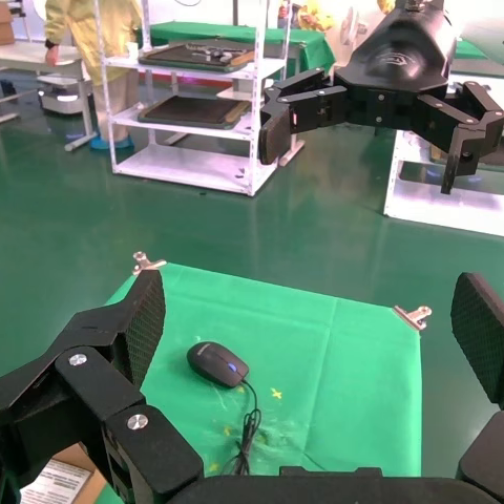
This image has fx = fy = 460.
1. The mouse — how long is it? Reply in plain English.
It comes to about 98 millimetres.
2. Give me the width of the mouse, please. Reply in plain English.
Probably around 56 millimetres.
